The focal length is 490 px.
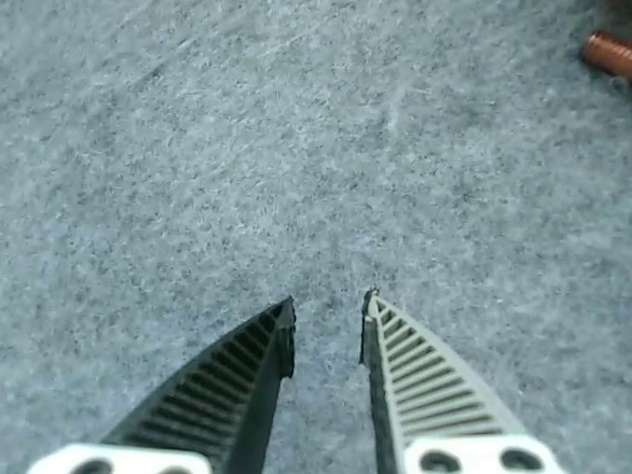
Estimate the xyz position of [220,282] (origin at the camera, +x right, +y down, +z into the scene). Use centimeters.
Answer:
(-3.1, 1.5, 15.9)

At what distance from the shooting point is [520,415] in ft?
0.428

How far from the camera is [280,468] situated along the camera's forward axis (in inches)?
5.73

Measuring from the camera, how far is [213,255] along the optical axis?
0.161m

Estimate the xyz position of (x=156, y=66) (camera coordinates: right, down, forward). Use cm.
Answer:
(-5.8, -6.2, 17.8)

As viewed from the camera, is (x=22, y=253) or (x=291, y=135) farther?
(x=22, y=253)

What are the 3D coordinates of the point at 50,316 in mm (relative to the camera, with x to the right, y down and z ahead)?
(-94, 28, 175)

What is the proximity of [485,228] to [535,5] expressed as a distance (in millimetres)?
69

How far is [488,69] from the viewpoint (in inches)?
5.73

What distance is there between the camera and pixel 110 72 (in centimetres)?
18.3

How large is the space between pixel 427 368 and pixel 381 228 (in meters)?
0.057

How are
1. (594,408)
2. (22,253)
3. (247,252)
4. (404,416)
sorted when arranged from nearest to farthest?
(404,416), (594,408), (247,252), (22,253)

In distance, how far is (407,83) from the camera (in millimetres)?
152

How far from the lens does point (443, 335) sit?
0.138 meters

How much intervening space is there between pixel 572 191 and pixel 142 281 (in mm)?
137

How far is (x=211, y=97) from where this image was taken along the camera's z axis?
170mm

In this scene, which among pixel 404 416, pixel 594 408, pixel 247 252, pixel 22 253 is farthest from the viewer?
pixel 22 253

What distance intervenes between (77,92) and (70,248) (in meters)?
0.060

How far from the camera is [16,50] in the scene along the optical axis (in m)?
0.198

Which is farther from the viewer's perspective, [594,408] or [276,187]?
[276,187]

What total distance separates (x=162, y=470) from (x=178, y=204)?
0.355 ft

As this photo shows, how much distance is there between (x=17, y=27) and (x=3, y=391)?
5.63 inches
